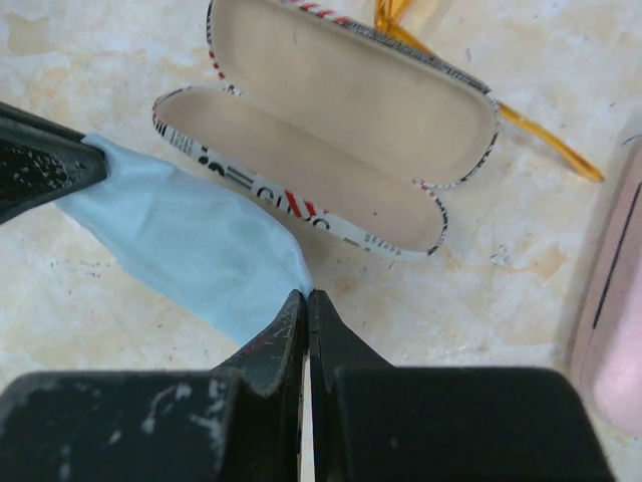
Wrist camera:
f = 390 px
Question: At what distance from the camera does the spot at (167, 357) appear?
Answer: 0.230 meters

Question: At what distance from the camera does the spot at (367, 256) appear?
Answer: 0.224 meters

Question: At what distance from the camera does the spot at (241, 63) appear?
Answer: 0.223 meters

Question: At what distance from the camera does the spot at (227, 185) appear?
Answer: 0.230 meters

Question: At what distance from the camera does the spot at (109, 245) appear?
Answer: 0.159 meters

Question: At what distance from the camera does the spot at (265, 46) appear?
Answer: 0.216 meters

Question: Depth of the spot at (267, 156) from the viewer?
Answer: 0.218 meters

